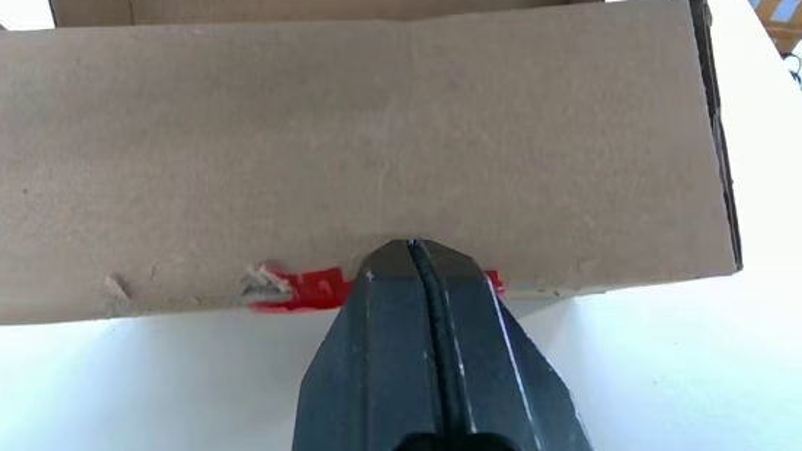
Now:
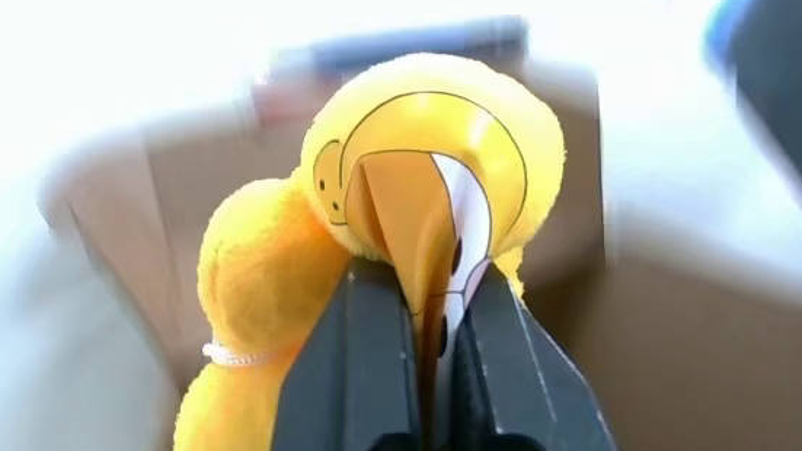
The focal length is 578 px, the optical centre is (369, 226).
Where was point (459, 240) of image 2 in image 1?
moved
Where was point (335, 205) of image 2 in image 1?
moved
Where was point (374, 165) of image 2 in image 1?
moved
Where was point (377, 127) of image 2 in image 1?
moved
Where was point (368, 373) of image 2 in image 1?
on the gripper
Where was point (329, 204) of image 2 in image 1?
moved
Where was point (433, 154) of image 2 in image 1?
moved
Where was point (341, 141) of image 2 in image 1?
moved
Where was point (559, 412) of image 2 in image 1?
on the gripper
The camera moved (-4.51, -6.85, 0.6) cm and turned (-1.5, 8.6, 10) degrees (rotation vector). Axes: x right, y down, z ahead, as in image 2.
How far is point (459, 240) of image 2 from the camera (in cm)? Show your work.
Same point in image 1: it moved, so can't triangulate
Depth by eye: about 7.1 cm
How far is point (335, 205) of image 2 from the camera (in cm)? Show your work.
Same point in image 1: it moved, so can't triangulate
Depth by eye: about 8.2 cm
